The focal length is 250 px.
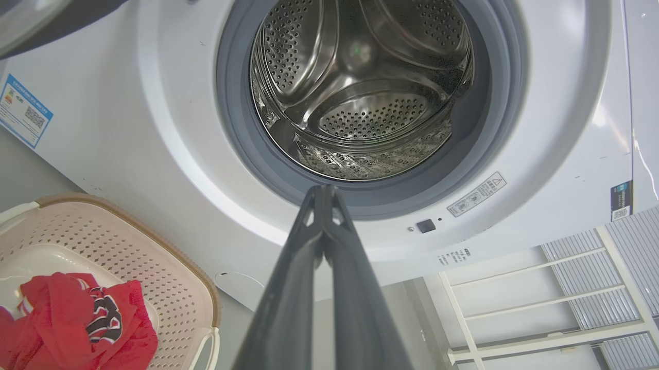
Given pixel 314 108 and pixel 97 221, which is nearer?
pixel 97 221

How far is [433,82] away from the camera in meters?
0.628

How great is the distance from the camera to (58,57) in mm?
284

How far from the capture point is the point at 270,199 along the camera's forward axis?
1.318 ft

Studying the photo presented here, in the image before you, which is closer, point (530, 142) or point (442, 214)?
point (530, 142)

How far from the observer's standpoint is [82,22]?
204mm

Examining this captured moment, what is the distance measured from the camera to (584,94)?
0.812 ft

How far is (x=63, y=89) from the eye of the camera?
310mm

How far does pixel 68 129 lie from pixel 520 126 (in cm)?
59.7

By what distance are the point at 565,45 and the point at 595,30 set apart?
0.025 meters

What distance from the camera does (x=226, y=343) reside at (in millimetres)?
545

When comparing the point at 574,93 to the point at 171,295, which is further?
the point at 171,295

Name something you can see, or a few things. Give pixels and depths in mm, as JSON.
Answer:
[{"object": "cream basket", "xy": [154, 251], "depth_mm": 389}]

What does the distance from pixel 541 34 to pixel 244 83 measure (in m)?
0.320

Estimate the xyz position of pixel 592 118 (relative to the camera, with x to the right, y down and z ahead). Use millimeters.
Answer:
(278, -63, 253)

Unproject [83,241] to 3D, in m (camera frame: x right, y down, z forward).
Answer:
(-0.373, 0.097, 0.372)

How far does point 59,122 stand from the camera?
342mm

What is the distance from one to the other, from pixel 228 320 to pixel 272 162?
419 millimetres
